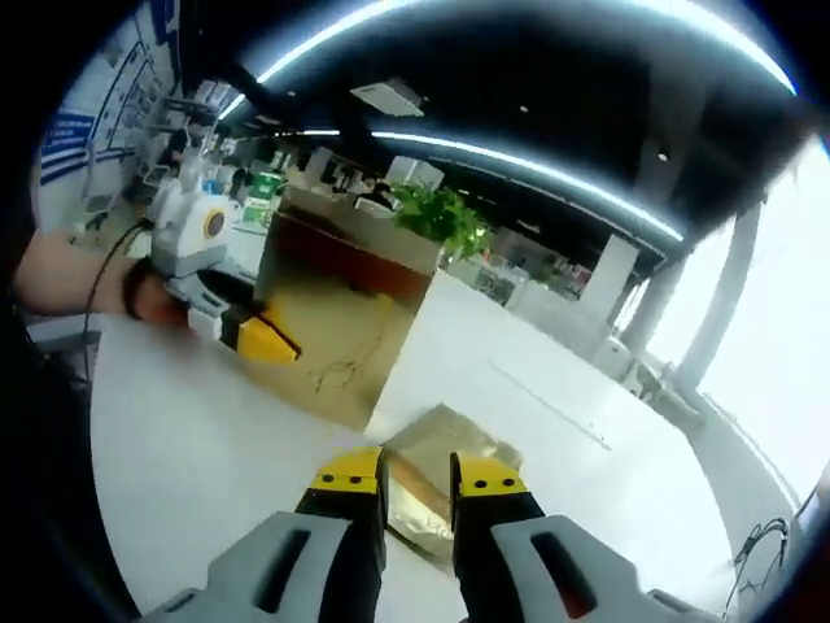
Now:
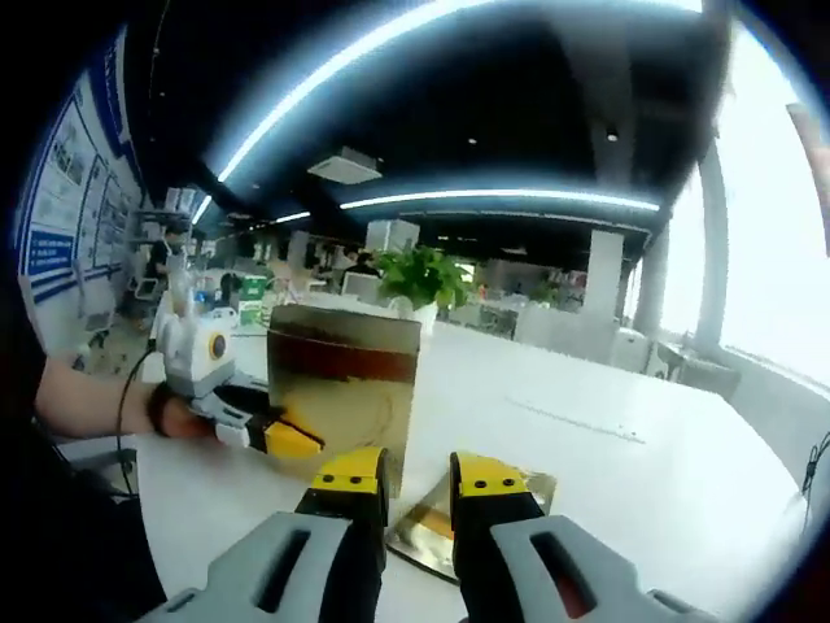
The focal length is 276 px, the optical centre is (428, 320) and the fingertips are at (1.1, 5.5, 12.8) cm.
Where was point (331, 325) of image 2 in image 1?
[345, 220]
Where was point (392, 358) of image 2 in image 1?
[401, 274]
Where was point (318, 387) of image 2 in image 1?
[311, 288]
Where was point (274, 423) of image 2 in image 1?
[252, 318]
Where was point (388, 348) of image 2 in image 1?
[400, 260]
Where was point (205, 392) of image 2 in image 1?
[187, 272]
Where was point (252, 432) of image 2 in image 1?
[226, 324]
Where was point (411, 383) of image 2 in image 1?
[413, 311]
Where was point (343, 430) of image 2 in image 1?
[325, 342]
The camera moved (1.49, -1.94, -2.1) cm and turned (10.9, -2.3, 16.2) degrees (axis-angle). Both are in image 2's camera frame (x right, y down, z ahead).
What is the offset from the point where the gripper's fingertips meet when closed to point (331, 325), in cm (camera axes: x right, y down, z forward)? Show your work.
Match in image 1: (345, 220)
Lens distortion: too large to triangulate
Depth ≈ 19.7 cm
Right of the camera ≈ -7.2 cm
Down from the camera ≈ 0.3 cm
From the fingertips = (right, down, depth) − fingertips = (-7.2, 0.3, 19.7) − (1.1, 5.5, 12.8) = (-8.3, -5.2, 6.9) cm
Between the fingers? no
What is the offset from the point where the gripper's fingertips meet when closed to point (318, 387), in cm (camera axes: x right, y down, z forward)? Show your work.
Match in image 1: (311, 288)
Lens distortion: too large to triangulate
Depth ≈ 20.0 cm
Right of the camera ≈ -8.6 cm
Down from the camera ≈ 5.2 cm
From the fingertips = (right, down, depth) − fingertips = (-8.6, 5.2, 20.0) − (1.1, 5.5, 12.8) = (-9.7, -0.3, 7.2) cm
Between the fingers? no
